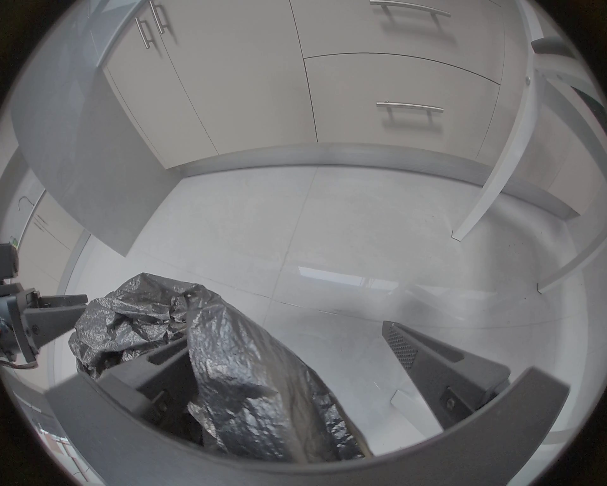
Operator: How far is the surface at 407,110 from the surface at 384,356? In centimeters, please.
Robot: 51.0
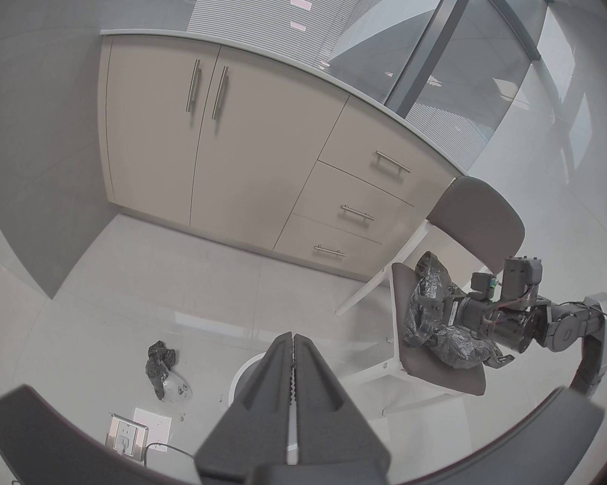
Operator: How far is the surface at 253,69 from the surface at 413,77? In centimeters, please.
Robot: 85.4
